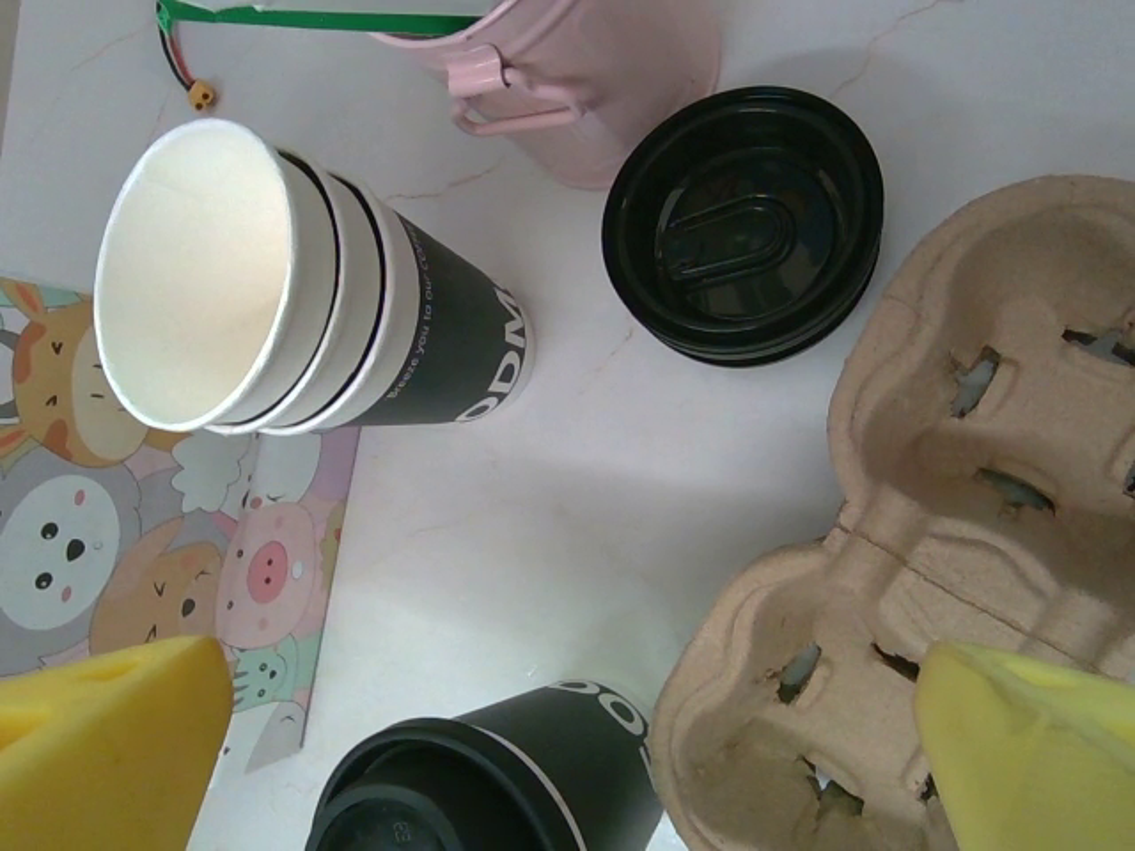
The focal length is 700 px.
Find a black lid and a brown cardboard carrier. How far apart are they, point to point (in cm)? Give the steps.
Black lid: pixel (742, 222), depth ≈ 24.1 cm
Brown cardboard carrier: pixel (983, 412), depth ≈ 20.6 cm
Difference across the image ≈ 9.2 cm
Depth difference = 24.1 − 20.6 = 3.5 cm
Total distance = √(difference across the image² + depth difference²) = √(9.2² + 3.5²) = 9.8 cm
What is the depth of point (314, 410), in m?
0.207
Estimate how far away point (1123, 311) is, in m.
0.179
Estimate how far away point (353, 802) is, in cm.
18.2
